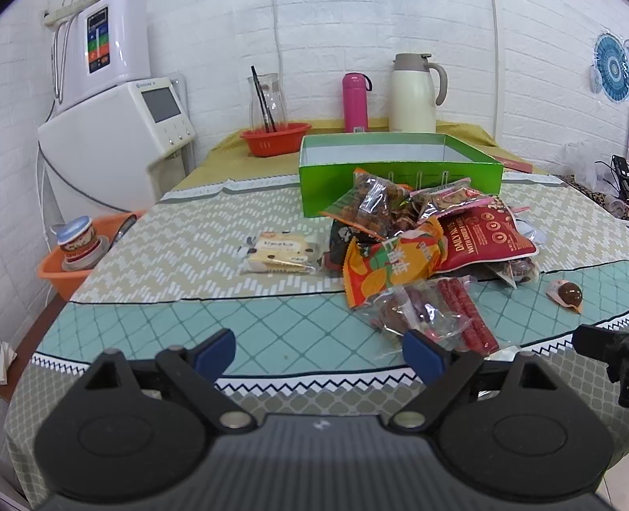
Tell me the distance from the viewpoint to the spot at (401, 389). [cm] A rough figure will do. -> I'd estimate 17 cm.
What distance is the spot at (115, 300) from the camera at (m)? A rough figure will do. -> That's 0.27 m.
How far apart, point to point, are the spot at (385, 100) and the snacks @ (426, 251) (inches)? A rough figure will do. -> Just about 28 in.
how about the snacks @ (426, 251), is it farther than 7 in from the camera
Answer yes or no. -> yes
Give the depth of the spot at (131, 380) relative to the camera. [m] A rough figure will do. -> The camera is 0.07 m from the spot at (131, 380).
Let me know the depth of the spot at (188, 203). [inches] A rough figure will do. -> It's 19 in away.
